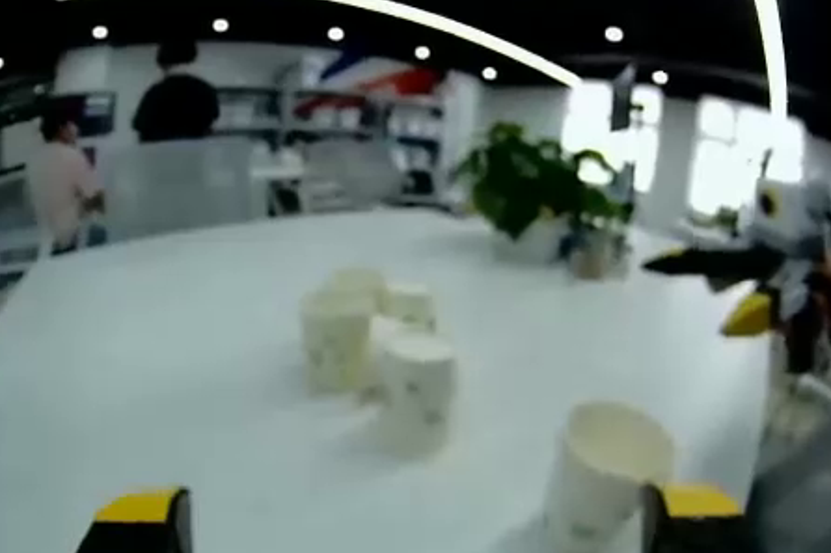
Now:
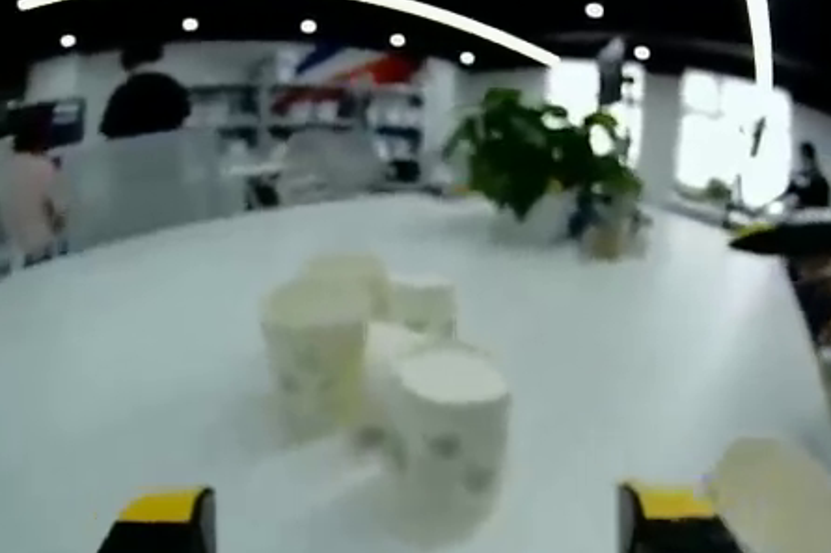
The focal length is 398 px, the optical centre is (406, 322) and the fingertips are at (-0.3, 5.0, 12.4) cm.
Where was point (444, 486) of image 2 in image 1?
[412, 421]
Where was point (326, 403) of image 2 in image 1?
[341, 371]
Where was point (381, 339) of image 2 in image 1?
[379, 328]
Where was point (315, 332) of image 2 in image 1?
[336, 320]
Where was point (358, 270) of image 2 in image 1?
[366, 283]
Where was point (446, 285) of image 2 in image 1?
[428, 294]
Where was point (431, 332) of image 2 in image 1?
[417, 324]
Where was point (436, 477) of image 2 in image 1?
[408, 415]
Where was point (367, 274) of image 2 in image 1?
[372, 285]
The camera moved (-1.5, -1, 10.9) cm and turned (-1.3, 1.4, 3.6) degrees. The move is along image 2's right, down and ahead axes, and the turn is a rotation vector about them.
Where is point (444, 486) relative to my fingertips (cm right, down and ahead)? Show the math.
Match in image 1: (412, 421)
Lens distortion: too large to triangulate
Depth by eye ≈ 16.7 cm
Right of the camera ≈ 1.7 cm
Down from the camera ≈ 7.3 cm
Offset = (right, down, depth) - fingertips = (1.7, 7.3, 16.7) - (-0.3, 5.0, 12.4) = (2.0, 2.3, 4.3) cm
Between the fingers? no
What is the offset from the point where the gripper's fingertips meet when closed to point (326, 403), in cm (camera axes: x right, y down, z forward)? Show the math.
Match in image 1: (341, 371)
Lens distortion: small
Without the rotation = (341, 371) rotated by (1.3, -1.4, -3.6) degrees = (334, 366)
Parallax in y = 366 - 403 = -37 px
Pixels from centre = 366 - 322 = 44 px
Depth = (focal length × move down - pixels from centre × move ahead) / parallax = (398 × (-1) - 44 × 10.9) / (-37) = (-398 - 479.6) / (-37) = -877.6 / (-37) = 23.7 cm
Right of the camera ≈ -4.9 cm
Down from the camera ≈ 4.9 cm
Offset = (right, down, depth) - fingertips = (-4.9, 4.9, 23.7) - (-0.3, 5.0, 12.4) = (-4.6, -0.1, 11.3) cm
Between the fingers? no
